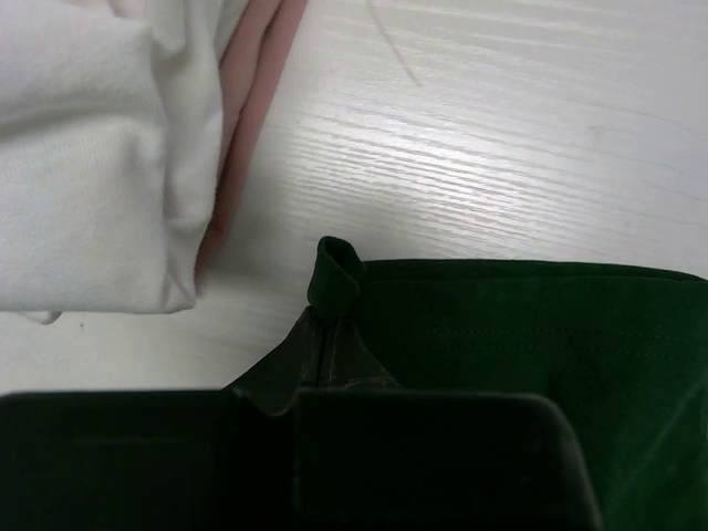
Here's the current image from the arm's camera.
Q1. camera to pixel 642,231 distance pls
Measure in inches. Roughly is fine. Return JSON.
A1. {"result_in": 6}

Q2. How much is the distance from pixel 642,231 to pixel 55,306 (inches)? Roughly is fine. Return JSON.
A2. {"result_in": 7}

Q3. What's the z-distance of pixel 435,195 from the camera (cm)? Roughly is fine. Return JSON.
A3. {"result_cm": 16}

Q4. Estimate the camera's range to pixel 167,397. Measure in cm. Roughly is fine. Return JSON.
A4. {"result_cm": 3}

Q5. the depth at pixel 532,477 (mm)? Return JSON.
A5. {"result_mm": 30}

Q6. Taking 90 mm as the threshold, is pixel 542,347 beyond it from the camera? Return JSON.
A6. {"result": true}

